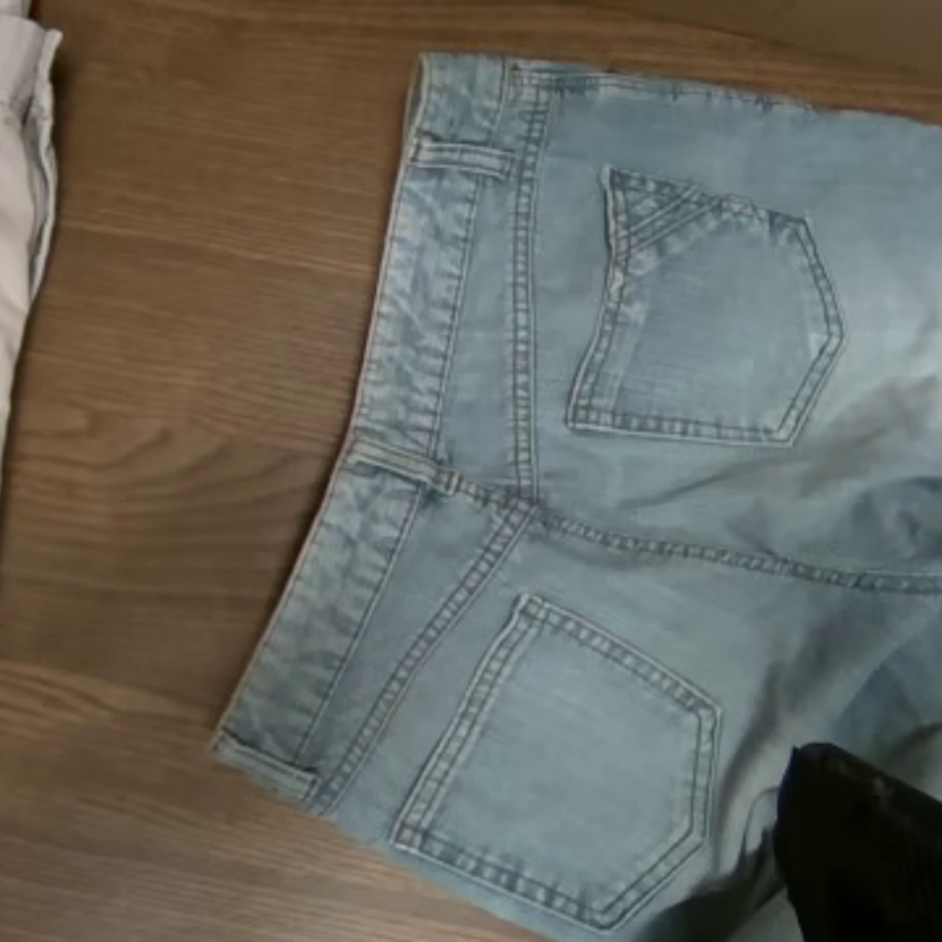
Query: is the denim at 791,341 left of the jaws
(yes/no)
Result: No
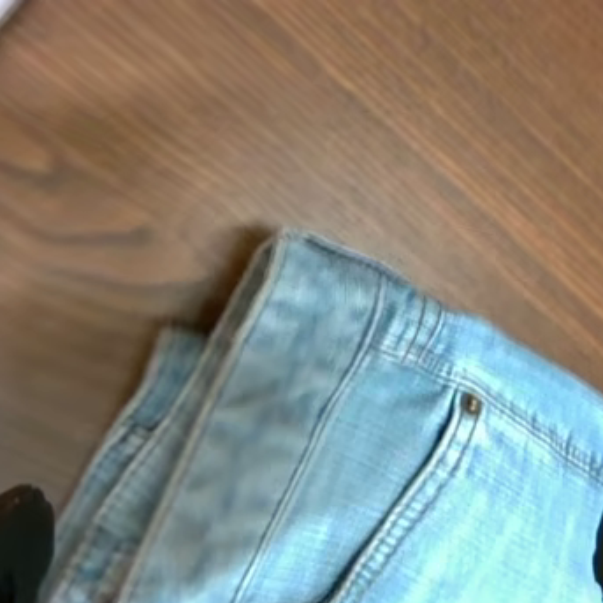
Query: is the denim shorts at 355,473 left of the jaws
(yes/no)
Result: No
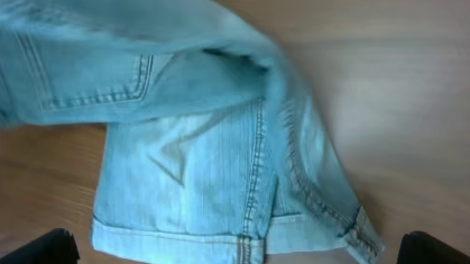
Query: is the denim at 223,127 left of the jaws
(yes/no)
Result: Yes
